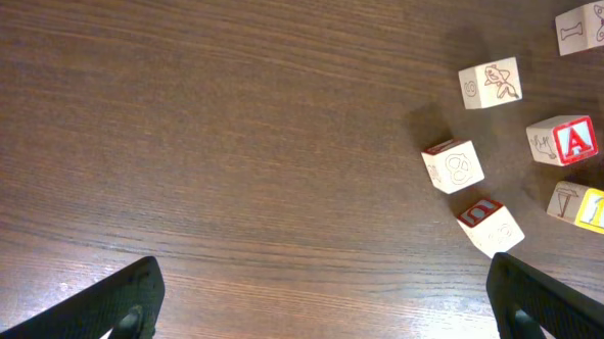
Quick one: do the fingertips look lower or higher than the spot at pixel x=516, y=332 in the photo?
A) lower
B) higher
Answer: B
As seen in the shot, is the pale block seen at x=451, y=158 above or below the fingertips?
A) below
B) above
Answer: B
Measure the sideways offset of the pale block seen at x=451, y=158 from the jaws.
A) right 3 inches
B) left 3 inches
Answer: A
